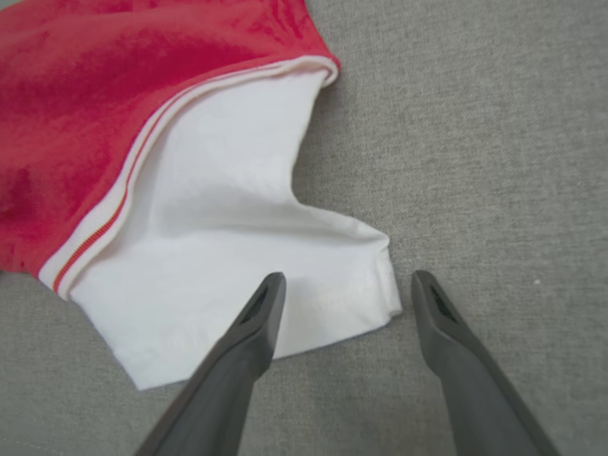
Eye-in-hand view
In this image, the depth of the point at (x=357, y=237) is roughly 10.4 cm.
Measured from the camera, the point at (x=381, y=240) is 10.4 cm away.
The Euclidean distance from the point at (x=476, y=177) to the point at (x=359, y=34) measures 8.1 cm.
